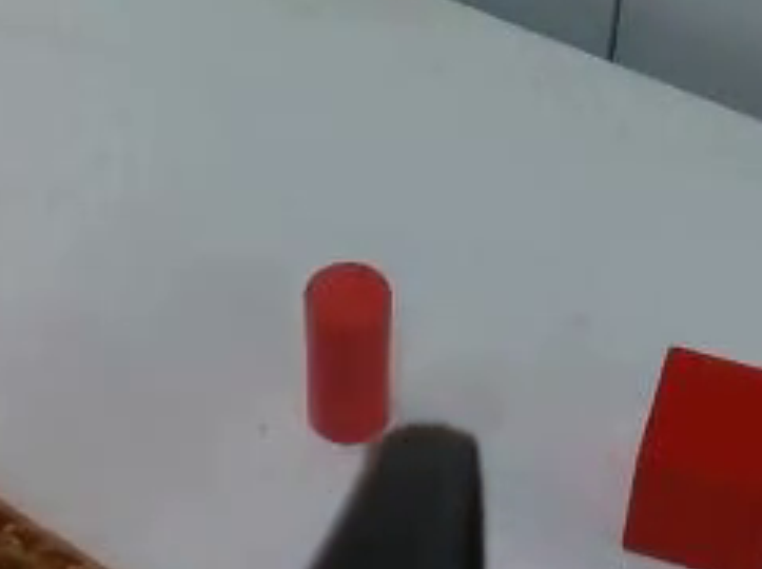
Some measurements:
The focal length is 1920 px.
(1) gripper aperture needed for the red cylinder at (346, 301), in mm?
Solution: About 26 mm.
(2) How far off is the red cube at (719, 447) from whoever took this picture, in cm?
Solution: Around 60.8 cm.
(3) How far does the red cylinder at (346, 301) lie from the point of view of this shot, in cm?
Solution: Around 63.8 cm.
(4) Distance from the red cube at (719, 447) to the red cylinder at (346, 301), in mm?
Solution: Straight line: 130 mm.
